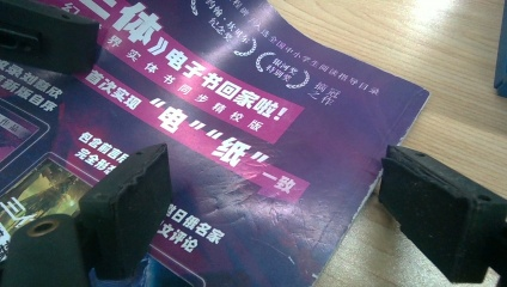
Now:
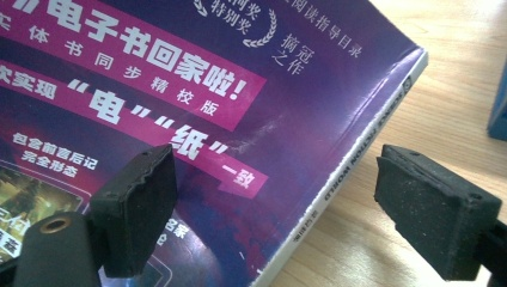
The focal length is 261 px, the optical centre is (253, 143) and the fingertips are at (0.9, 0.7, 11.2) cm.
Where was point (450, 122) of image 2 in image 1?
[456, 78]
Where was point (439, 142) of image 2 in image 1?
[448, 99]
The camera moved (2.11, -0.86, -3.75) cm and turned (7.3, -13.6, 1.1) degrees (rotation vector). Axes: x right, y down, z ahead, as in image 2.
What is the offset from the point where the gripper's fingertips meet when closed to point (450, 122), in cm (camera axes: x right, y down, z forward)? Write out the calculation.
In image 1: (456, 78)
Lens distortion: small
Without the rotation = (456, 78) rotated by (-7.3, 13.6, -1.1) degrees = (570, 95)
Disparity in x = 570 − 450 = 120 px
Pixels from centre = 570 − 253 = 317 px
Depth = (focal length × move right − pixels from centre × move ahead) / disparity = (261 × 2.11 − 317 × (-3.75)) / 120 = (550.71 − (-1188.75)) / 120 = 1739.46 / 120 = 14.5 cm
Right of the camera ≈ 11.1 cm
Down from the camera ≈ -1.2 cm
Offset = (right, down, depth) − fingertips = (11.1, -1.2, 14.5) − (0.9, 0.7, 11.2) = (10.2, -1.9, 3.3) cm
Would closing now pinch that exact spot? no
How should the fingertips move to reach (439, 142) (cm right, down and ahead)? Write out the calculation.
In image 1: (448, 99)
Lens distortion: small
Without the rotation = (448, 99) rotated by (-7.3, 13.6, -1.1) degrees = (562, 121)
Disparity in x = 562 − 439 = 123 px
Pixels from centre = 562 − 253 = 309 px
Depth = (focal length × move right − pixels from centre × move ahead) / disparity = (261 × 2.11 − 309 × (-3.75)) / 123 = (550.71 − (-1158.75)) / 123 = 1709.46 / 123 = 13.9 cm
Right of the camera = (x − centre x) × depth / focal length = (439 − 253) × 13.9 / 261 = 9.9 cm
Down from the camera = (y − centre y) × depth / focal length = (142 − 143) × 13.9 / 261 = -0.1 cm
Offset = (right, down, depth) − fingertips = (9.9, -0.1, 13.9) − (0.9, 0.7, 11.2) = (9.0, -0.8, 2.7) cm
Would closing now pinch that exact spot? no
